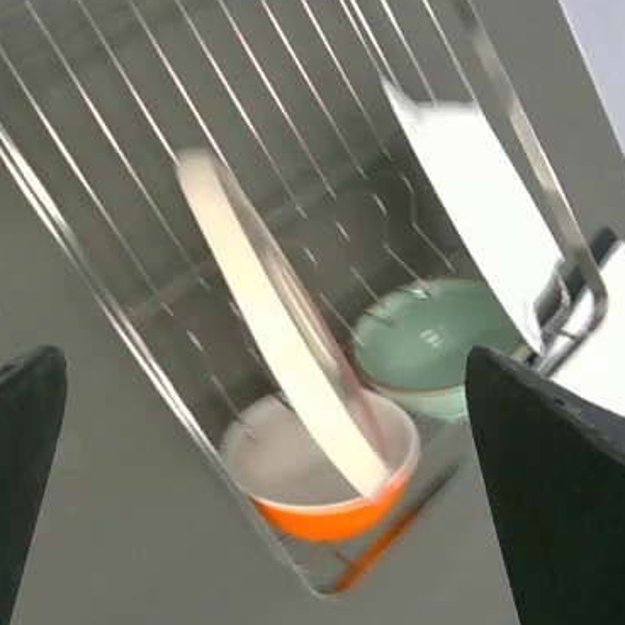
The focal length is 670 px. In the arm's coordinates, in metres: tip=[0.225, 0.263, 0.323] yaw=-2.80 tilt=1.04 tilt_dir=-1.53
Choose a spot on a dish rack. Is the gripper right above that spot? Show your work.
Dish rack: pixel (177, 2)
Going straight down, the gripper lands at: (47, 338)
Error right in the image ≈ 0.076 m
Error up in the image ≈ 0.237 m
Image right, in the arm's axes = (cos(yaw), sin(yaw)) = (cos(-2.80), sin(-2.80)) = (-0.942, -0.335)
Image up, in the arm's axes = (-sin(yaw), cos(yaw)) = (0.335, -0.942)
Move = error right · image right + error up · image up = 0.076 · (-0.942, -0.335) + 0.237 · (0.335, -0.942) = (0.008, -0.249) m
New position = tip + move = (0.225, 0.263) + (0.008, -0.249) = (0.233, 0.014) m
Length of the move = √(0.008² + (-0.249)²) = 0.249 m
Lined up (within 0.02 m)? 0.249 ≥ 0.02, so no
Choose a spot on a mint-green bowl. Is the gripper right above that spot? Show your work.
Mint-green bowl: pixel (411, 342)
Going straight down, the gripper lands at: (47, 338)
Error right in the image ≈ 0.239 m
Error up in the image ≈ -0.001 m
Image right, in the arm's axes = (cos(yaw), sin(yaw)) = (cos(-2.80), sin(-2.80)) = (-0.942, -0.335)
Image up, in the arm's axes = (-sin(yaw), cos(yaw)) = (0.335, -0.942)
Move = error right · image right + error up · image up = 0.239 · (-0.942, -0.335) + (-0.001) · (0.335, -0.942) = (-0.225, -0.079) m
New position = tip + move = (0.225, 0.263) + (-0.225, -0.079) = (0.000, 0.184) m
Length of the move = √((-0.225)² + (-0.079)²) = 0.238 m
Lined up (within 0.02 m)? 0.238 ≥ 0.02, so no
